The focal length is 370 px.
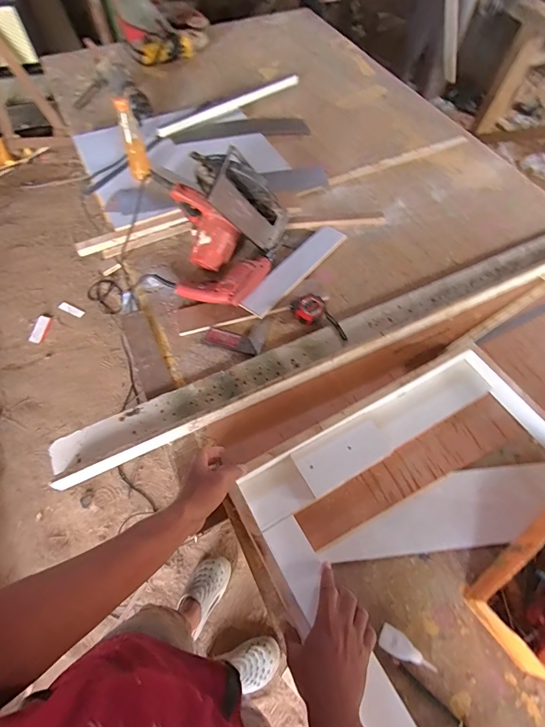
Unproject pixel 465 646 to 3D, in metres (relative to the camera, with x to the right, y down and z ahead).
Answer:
(0.291, 0.428, 0.564)

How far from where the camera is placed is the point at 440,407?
2.453ft

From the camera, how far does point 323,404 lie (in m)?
0.766

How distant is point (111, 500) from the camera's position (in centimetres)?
146.5

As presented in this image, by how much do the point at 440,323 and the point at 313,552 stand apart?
568 millimetres

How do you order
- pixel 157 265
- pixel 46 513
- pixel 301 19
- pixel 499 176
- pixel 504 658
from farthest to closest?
pixel 301 19
pixel 46 513
pixel 499 176
pixel 157 265
pixel 504 658

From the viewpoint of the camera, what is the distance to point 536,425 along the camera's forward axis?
2.328 feet

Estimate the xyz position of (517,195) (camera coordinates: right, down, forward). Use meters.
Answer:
(0.715, -0.490, 1.087)

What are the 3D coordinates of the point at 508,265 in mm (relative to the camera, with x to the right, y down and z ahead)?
(588, -243, 929)

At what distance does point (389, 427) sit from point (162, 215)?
0.782 metres

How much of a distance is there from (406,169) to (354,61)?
0.712 meters

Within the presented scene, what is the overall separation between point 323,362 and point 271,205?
0.413 m

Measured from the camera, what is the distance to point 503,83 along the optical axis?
1.962 m

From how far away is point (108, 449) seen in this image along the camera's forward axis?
68.6 centimetres

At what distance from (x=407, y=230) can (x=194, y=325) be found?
641 mm

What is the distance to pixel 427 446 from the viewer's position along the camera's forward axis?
2.340 feet

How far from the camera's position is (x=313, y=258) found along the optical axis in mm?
947

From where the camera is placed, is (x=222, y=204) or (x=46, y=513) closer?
(x=222, y=204)

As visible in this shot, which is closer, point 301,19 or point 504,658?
point 504,658

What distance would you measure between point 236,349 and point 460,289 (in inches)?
21.46

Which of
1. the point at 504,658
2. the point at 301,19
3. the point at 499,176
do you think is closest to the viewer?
the point at 504,658

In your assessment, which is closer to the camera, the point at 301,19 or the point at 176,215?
the point at 176,215

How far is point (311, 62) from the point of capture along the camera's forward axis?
149.1cm
